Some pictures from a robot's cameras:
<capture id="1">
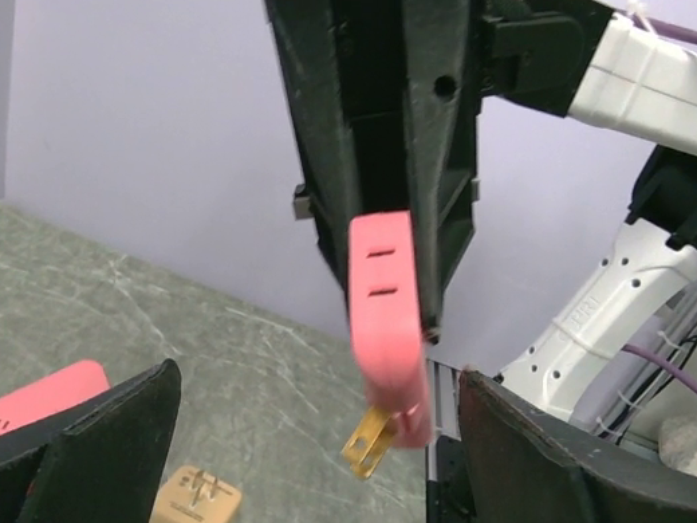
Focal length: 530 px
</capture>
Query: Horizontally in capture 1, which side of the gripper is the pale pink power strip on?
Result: Left
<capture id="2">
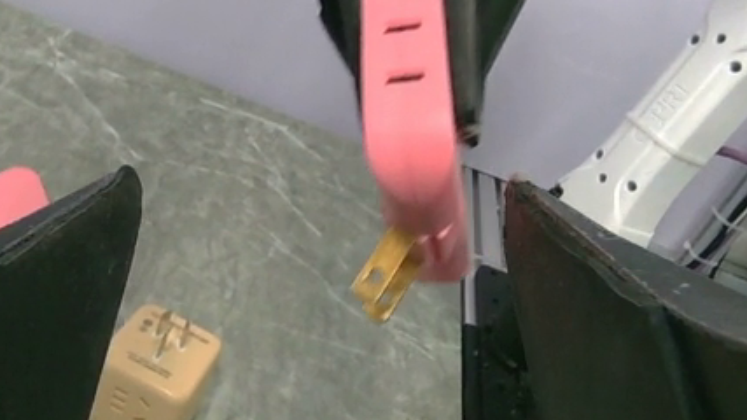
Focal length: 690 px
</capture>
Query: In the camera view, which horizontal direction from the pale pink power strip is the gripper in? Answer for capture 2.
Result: Right
